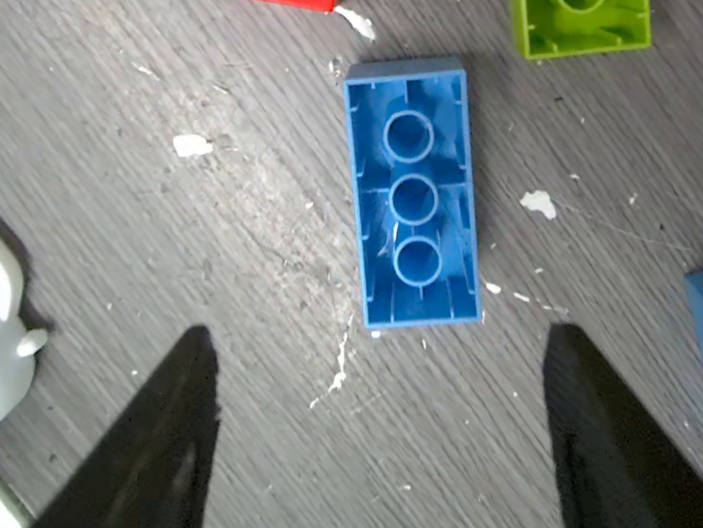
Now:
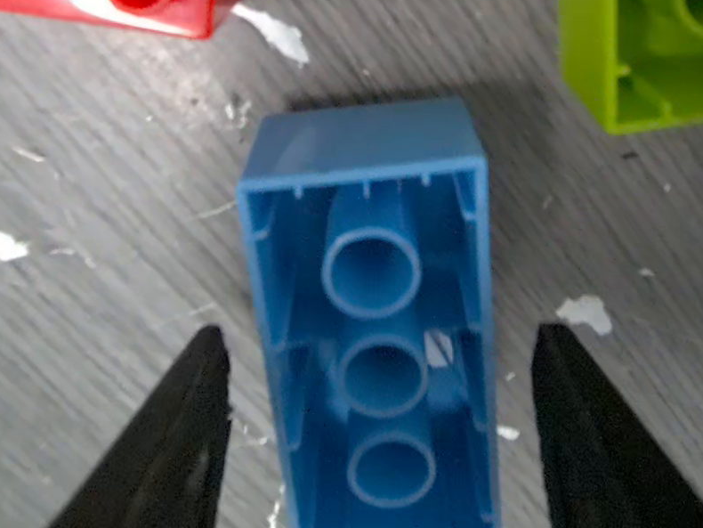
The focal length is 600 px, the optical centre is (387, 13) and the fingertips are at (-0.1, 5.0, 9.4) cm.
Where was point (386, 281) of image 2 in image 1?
[416, 143]
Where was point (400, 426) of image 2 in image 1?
[423, 232]
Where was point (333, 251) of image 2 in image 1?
[388, 123]
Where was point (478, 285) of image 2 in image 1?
[464, 141]
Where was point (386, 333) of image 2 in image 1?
[415, 173]
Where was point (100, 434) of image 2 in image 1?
[241, 274]
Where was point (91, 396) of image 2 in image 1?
[238, 247]
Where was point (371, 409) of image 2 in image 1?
[407, 220]
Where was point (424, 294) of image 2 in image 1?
[436, 155]
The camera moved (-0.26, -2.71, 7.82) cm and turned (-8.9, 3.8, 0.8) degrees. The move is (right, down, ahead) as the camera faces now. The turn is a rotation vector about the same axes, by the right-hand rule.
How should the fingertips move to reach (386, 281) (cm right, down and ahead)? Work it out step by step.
Match in image 1: (416, 143)
Lens distortion: small
With the camera's turn undone = (416, 143) rotated by (8.9, -3.8, -0.8) degrees = (377, 48)
Shift in y = 48 - 281 = -233 px
Pixels from centre = 48 - 13 = 35 px
Depth = (focal length · move down - pixels from centre · move ahead) / shift = (600 · (-2.71) - 35 · 7.82) / (-233) = (-1626 - 273.7) / (-233) = -1899.7 / (-233) = 8.2 cm
Right of the camera ≈ 0.0 cm
Down from the camera ≈ 3.4 cm
From the fingertips = (right, down, depth) - fingertips = (0.0, 3.4, 8.2) - (-0.1, 5.0, 9.4) = (0.1, -1.6, -1.2) cm
Would closing now pinch that exact spot? no
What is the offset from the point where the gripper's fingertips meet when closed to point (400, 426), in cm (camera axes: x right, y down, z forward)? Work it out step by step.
Match in image 1: (423, 232)
Lens distortion: small
With the camera's turn undone = (423, 232) rotated by (8.9, -3.8, -0.8) degrees = (385, 131)
Shift in y = 131 - 426 = -295 px
Pixels from centre = 131 - 13 = 118 px
Depth = (focal length · move down - pixels from centre · move ahead) / shift = (600 · (-2.71) - 118 · 7.82) / (-295) = (-1626 - 922.76) / (-295) = -2548.76 / (-295) = 8.6 cm
Right of the camera ≈ 0.2 cm
Down from the camera ≈ 5.6 cm
From the fingertips = (right, down, depth) - fingertips = (0.2, 5.6, 8.6) - (-0.1, 5.0, 9.4) = (0.3, 0.6, -0.8) cm
Would closing now pinch that exact spot? yes
